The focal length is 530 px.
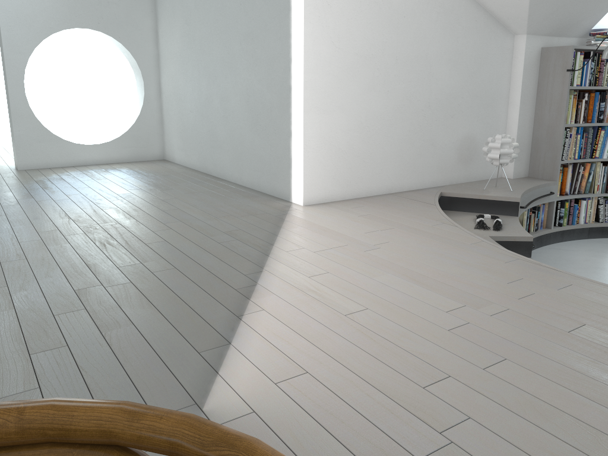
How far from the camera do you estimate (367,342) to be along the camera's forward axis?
203 centimetres

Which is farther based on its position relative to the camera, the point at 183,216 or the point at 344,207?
the point at 344,207

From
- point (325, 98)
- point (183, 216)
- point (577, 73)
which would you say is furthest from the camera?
point (577, 73)

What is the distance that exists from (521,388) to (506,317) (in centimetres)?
56

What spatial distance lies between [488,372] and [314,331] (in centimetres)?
67

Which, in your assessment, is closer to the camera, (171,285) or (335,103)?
(171,285)

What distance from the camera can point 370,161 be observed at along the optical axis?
183 inches

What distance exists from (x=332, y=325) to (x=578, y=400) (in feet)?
3.00

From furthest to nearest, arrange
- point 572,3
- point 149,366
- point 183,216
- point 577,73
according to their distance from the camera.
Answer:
1. point 577,73
2. point 572,3
3. point 183,216
4. point 149,366

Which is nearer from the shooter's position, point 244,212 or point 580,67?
point 244,212

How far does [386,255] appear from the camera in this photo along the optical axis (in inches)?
121

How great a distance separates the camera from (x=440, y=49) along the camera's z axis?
191 inches

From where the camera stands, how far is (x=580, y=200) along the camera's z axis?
5806 millimetres

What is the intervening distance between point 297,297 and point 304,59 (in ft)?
7.41

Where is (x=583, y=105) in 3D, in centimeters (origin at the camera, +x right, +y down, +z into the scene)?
(291, -111, 549)

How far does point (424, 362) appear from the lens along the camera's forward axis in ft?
6.19

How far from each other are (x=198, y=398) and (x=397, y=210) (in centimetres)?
281

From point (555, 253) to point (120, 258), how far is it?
4.34 m

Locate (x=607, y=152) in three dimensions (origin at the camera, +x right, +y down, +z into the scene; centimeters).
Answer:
(328, -65, 569)

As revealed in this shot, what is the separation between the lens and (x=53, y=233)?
11.6 feet

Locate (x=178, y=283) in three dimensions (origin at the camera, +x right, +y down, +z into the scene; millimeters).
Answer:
(-628, 357, 2632)

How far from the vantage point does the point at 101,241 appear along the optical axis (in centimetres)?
332

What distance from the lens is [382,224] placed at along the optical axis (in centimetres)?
376
